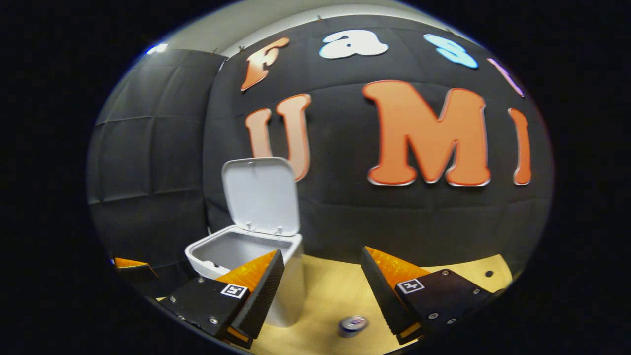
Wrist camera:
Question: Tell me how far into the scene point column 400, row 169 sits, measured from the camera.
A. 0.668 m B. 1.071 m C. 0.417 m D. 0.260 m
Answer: C

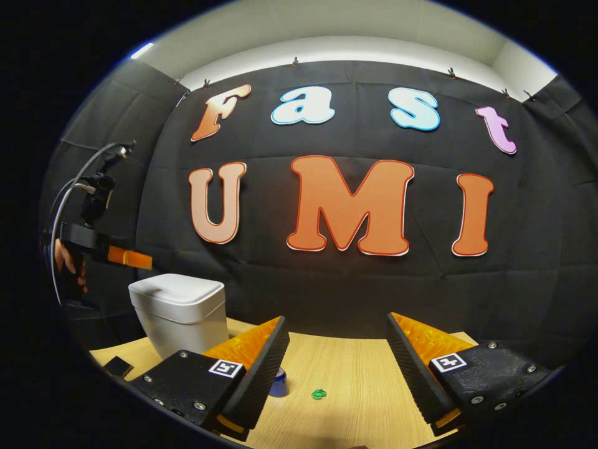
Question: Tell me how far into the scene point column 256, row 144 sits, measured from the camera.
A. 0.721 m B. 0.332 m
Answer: A

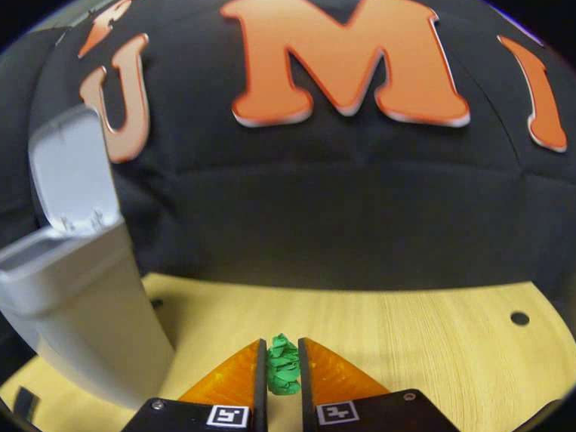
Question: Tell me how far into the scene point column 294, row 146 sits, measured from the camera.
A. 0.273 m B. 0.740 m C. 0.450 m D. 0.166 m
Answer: C

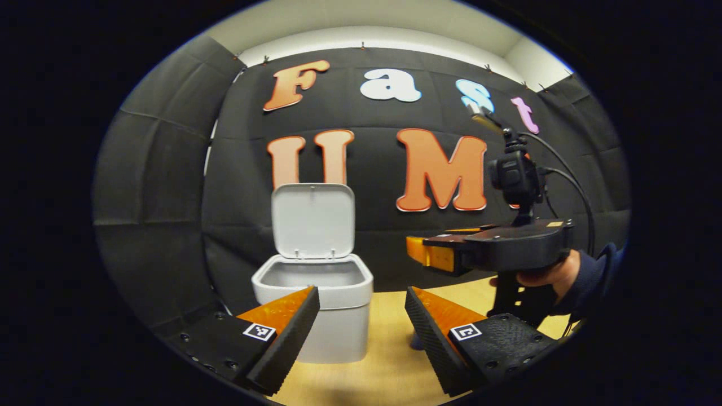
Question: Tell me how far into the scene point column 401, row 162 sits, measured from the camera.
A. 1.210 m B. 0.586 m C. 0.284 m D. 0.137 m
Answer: B

